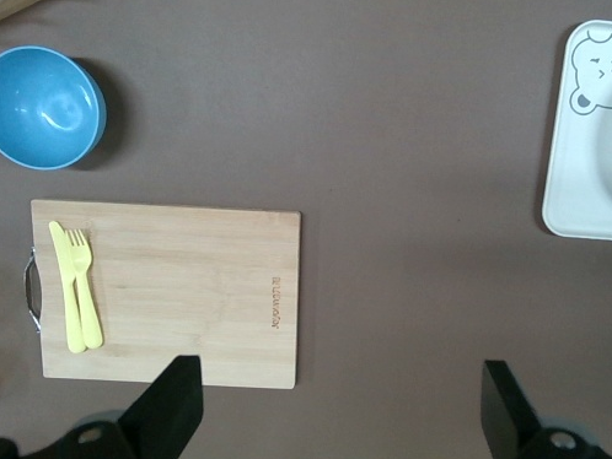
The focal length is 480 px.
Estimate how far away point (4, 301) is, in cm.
61.2
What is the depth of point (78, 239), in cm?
58.7
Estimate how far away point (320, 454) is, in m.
0.66
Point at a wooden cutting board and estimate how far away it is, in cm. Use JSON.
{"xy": [189, 280], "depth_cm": 60.3}
